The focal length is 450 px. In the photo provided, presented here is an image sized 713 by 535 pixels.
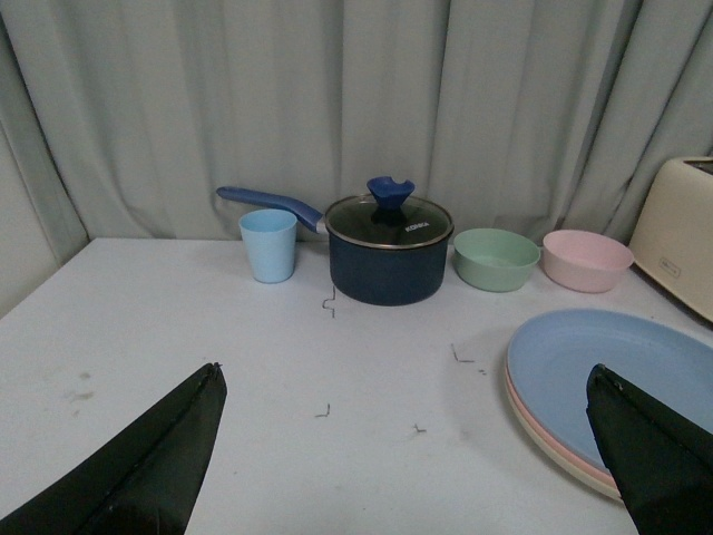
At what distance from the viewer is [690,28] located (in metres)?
0.520

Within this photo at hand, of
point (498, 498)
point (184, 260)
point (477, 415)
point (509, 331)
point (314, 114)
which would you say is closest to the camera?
point (498, 498)

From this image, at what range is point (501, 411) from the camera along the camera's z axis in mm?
420

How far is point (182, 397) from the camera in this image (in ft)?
0.278

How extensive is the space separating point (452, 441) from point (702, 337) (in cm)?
36.3

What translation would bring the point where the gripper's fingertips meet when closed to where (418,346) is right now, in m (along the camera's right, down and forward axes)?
(0.062, 0.060, 0.404)

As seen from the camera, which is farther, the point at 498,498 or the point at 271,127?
the point at 271,127

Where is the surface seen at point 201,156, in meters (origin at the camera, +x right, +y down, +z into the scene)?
(-0.213, -0.162, 0.610)

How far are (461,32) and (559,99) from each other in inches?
6.57

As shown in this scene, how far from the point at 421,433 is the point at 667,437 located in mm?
344

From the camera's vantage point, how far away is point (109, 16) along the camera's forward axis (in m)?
0.519

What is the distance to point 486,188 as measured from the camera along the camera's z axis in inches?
25.18

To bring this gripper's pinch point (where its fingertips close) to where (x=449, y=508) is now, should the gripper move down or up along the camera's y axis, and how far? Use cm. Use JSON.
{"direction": "down", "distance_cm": 15.9}

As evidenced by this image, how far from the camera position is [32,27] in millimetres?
517

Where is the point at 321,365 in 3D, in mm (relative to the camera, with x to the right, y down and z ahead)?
(-37, 97, 477)

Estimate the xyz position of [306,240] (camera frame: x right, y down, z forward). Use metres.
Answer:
(-0.079, -0.055, 0.723)

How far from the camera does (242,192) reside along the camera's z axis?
2.070ft

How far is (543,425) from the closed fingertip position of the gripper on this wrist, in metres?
0.316

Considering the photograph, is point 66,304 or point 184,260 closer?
point 66,304

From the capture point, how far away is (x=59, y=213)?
639mm

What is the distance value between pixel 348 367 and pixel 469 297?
213mm

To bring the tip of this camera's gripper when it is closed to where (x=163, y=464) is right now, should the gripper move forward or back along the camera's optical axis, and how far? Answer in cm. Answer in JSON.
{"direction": "back", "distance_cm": 2.7}

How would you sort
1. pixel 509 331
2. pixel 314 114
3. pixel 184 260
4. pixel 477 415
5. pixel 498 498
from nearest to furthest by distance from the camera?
1. pixel 498 498
2. pixel 477 415
3. pixel 509 331
4. pixel 314 114
5. pixel 184 260

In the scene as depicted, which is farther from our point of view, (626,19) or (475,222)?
(475,222)

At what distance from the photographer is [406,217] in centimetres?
56.9

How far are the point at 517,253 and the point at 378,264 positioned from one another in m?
0.242

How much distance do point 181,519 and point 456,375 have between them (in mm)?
409
